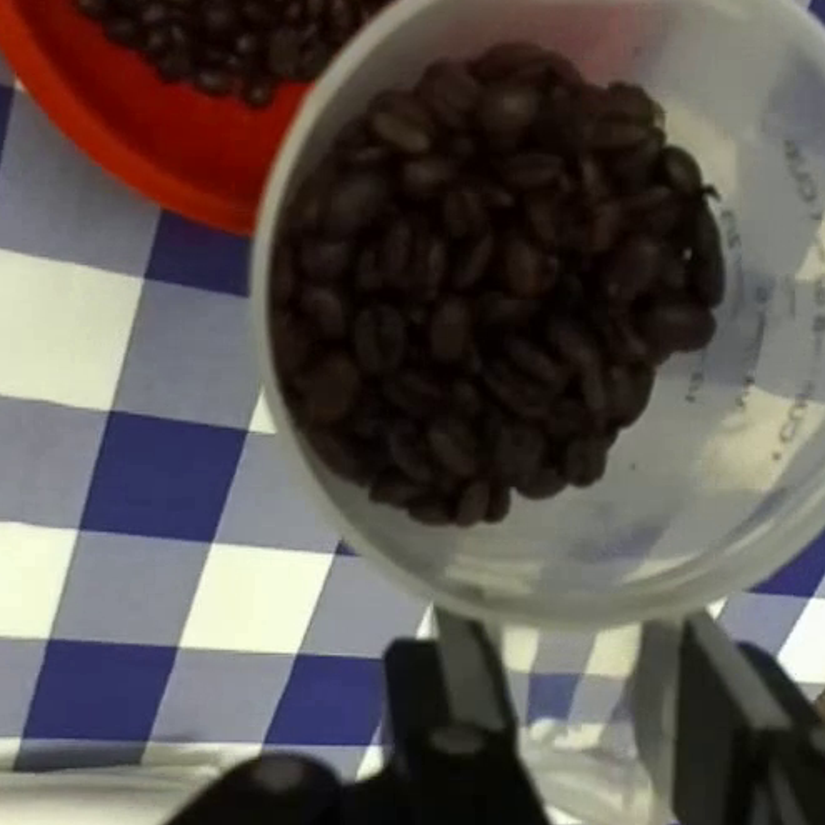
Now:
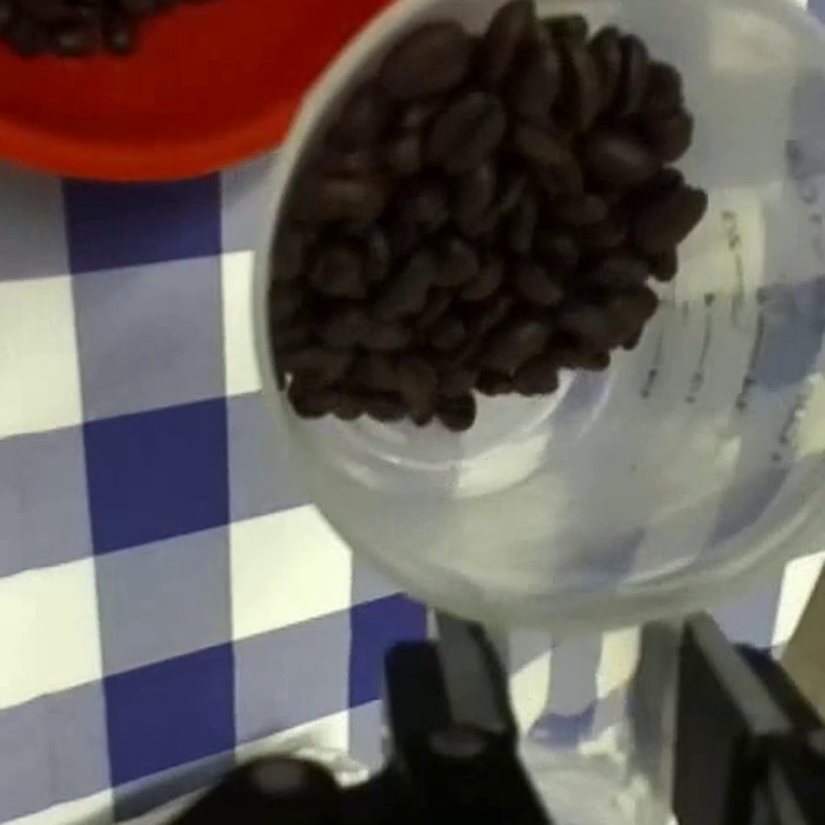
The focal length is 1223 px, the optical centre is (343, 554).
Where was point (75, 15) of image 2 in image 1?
[223, 61]
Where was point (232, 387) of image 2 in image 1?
[255, 423]
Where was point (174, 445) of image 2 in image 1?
[182, 457]
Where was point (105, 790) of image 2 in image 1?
[14, 739]
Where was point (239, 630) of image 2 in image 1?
[186, 640]
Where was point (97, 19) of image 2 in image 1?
[242, 70]
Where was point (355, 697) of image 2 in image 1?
[272, 735]
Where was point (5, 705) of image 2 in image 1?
out of view
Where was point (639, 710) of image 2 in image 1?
on the gripper
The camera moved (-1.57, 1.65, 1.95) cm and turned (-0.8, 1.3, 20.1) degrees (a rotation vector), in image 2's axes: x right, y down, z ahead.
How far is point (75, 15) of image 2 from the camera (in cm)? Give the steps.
Same point in image 1: (223, 61)
Lens distortion: small
Without the rotation = (223, 61) rotated by (0.8, -1.3, -20.1) degrees = (28, 116)
Parallax in y = 116 − 15 = 101 px
Pixels from centre = 116 − 554 = -438 px
Depth = (focal length × move down − pixels from centre × move ahead) / parallax = (1223 × 1.65 − (-438) × 1.95) / 101 = (2017.95 − (-854.1)) / 101 = 2872.05 / 101 = 28.4 cm
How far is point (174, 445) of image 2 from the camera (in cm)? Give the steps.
Same point in image 1: (182, 457)
Lens distortion: small
Without the rotation = (182, 457) rotated by (0.8, -1.3, -20.1) degrees = (127, 506)
Parallax in y = 506 − 445 = 61 px
Pixels from centre = 506 − 554 = -48 px
Depth = (focal length × move down − pixels from centre × move ahead) / parallax = (1223 × 1.65 − (-48) × 1.95) / 61 = (2017.95 − (-93.6)) / 61 = 2111.55 / 61 = 34.6 cm
